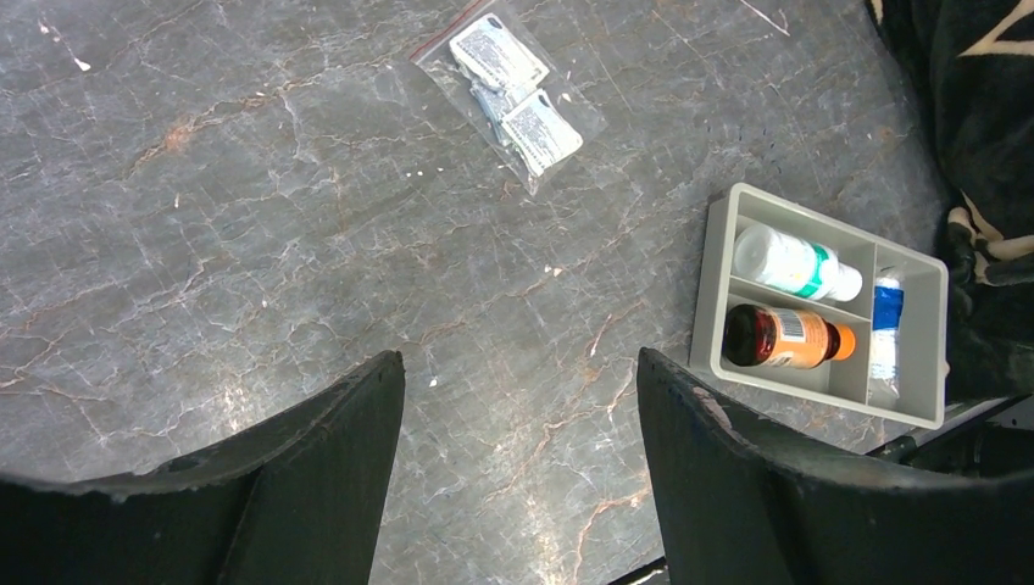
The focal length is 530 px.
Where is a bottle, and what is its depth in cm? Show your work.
Pixel: (780, 338)
Edges: (788, 365), (790, 309)
Apparent size = √((790 − 788)² + (365 − 309)²) = 56 px
True size ≈ 4.0 cm
Distance from the camera = focal length × true size / apparent size = 530 × 4.0 / 56 = 37.9 cm
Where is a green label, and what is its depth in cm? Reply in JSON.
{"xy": [809, 289], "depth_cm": 38.7}
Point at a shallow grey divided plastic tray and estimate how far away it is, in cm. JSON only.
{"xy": [873, 252], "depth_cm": 42.1}
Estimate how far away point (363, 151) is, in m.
0.33
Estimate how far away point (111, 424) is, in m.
0.27
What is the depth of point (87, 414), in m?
0.26
